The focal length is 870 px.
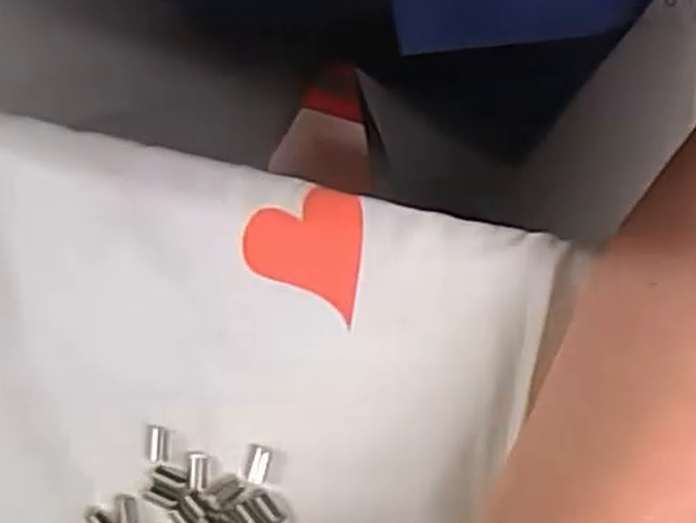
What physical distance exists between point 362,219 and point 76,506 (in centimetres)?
13.3

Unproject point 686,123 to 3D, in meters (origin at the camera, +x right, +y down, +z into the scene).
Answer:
(0.194, -0.079, 0.492)

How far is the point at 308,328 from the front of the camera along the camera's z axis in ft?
0.971

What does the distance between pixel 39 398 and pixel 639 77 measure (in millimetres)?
371

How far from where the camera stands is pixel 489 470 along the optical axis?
27.9cm

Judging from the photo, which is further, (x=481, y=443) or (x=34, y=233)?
(x=34, y=233)

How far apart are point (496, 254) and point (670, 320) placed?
0.076 m

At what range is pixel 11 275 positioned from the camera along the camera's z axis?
30.8cm

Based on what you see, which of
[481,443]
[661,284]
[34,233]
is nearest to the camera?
[661,284]

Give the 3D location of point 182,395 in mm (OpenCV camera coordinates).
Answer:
(-55, 45, 294)

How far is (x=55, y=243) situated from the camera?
30.9cm

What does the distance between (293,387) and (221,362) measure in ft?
0.085

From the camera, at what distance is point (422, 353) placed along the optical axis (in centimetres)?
29.2

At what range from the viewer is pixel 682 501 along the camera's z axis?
0.215m

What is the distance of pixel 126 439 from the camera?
0.290 meters

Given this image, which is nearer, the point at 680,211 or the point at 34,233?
the point at 680,211

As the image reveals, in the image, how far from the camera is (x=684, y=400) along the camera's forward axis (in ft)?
0.727

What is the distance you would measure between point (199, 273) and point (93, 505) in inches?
3.24

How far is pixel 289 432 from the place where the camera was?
0.287 metres

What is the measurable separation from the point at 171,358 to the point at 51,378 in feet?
0.132

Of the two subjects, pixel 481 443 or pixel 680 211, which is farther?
pixel 481 443

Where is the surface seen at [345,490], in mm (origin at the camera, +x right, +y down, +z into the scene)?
(-1, 74, 282)

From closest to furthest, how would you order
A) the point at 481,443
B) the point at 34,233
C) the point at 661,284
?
1. the point at 661,284
2. the point at 481,443
3. the point at 34,233
